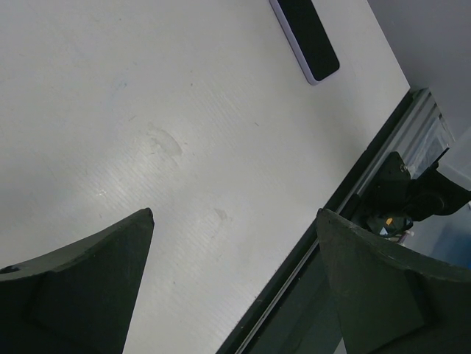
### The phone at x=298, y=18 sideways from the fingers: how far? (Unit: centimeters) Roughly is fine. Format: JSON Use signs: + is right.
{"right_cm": 9}

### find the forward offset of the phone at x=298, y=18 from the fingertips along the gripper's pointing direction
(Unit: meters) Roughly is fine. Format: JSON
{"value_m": 0.38}

